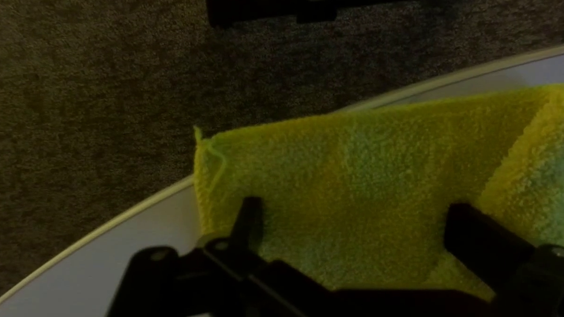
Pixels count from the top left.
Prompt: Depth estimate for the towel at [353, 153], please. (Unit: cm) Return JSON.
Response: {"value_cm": 14.2}

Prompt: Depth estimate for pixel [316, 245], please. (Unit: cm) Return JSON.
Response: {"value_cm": 15.3}

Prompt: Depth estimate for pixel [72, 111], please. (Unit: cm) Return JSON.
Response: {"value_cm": 92.8}

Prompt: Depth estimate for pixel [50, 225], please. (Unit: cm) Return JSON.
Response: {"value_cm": 101.5}

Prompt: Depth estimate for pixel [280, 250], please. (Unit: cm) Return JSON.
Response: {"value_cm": 15.5}

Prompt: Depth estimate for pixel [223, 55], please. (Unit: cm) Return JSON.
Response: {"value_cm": 86.7}

